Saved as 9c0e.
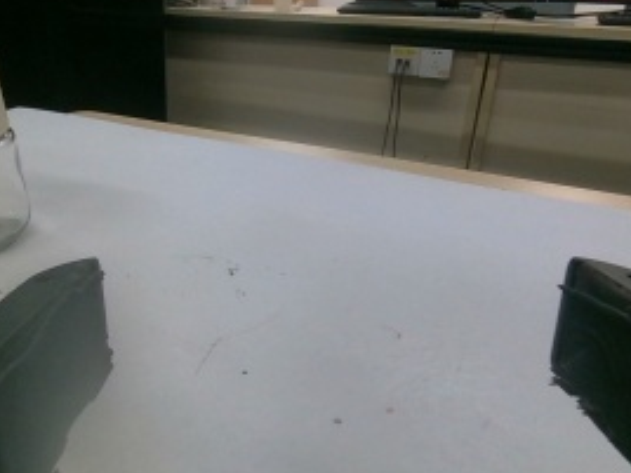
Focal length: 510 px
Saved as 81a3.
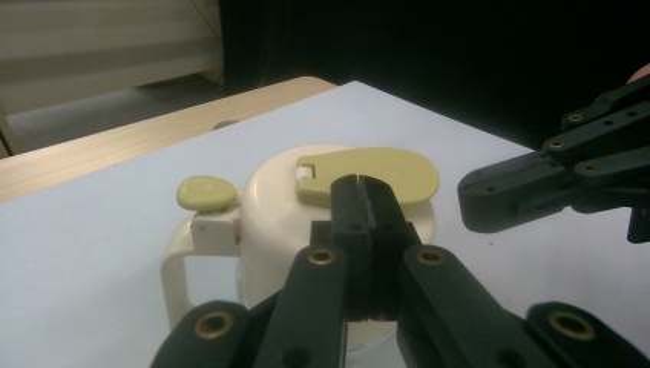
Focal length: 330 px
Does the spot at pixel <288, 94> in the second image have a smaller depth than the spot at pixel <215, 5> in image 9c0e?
Yes.

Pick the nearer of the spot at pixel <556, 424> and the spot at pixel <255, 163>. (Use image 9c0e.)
spot at pixel <556, 424>

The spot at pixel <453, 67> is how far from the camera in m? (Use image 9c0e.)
1.43

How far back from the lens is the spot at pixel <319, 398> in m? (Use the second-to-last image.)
0.21

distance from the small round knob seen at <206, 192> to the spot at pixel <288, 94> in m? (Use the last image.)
0.44

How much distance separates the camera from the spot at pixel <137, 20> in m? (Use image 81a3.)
1.25

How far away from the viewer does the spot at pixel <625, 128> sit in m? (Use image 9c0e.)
1.35

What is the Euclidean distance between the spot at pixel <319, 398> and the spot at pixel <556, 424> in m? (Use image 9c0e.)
0.09

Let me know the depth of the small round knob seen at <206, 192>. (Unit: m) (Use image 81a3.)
0.12

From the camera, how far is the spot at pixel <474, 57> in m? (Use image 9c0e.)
1.41

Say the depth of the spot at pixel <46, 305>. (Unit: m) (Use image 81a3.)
0.19

